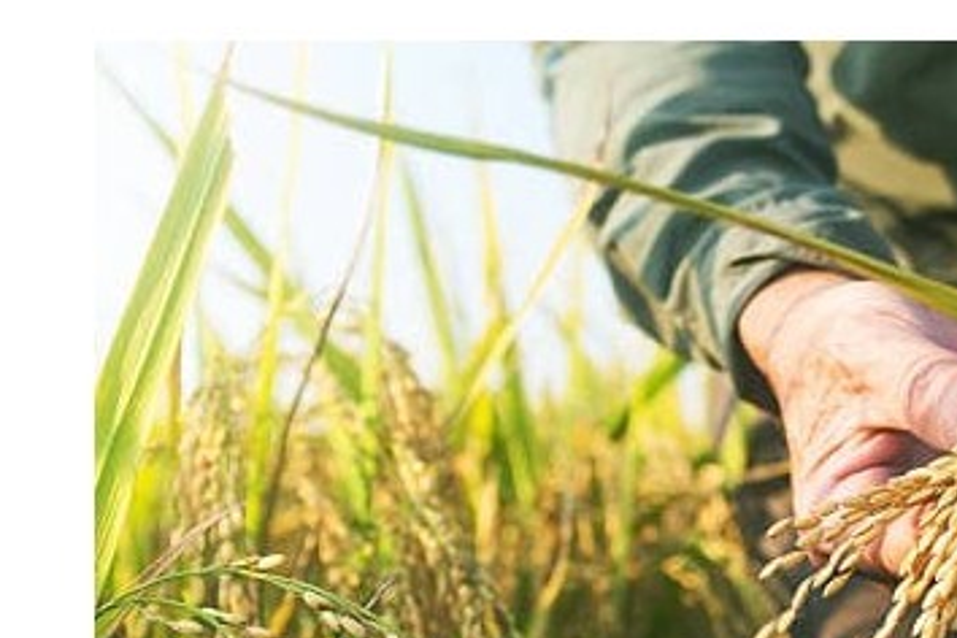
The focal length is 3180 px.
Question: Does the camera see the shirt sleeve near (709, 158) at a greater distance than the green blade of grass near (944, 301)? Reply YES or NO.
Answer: YES.

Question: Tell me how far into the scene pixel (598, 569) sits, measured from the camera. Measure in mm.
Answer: Its depth is about 1842 mm.

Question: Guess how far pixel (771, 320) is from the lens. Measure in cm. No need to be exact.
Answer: Roughly 149 cm.

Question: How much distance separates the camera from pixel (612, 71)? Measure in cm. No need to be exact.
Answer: 163 cm.

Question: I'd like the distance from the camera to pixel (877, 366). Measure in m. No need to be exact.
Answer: It's about 1.41 m away.

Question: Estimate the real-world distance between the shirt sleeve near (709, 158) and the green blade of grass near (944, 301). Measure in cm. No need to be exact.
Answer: Around 40 cm, point to point.

